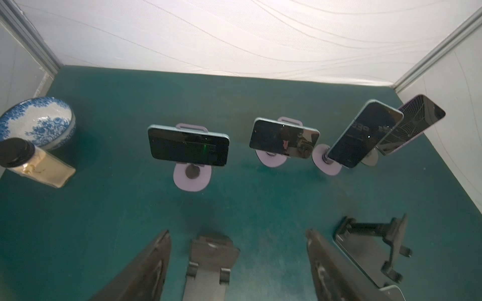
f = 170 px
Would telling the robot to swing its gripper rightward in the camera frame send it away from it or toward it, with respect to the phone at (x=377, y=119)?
toward it
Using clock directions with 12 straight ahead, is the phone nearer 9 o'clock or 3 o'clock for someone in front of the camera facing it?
9 o'clock
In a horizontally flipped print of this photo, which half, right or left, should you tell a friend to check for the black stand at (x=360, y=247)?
left
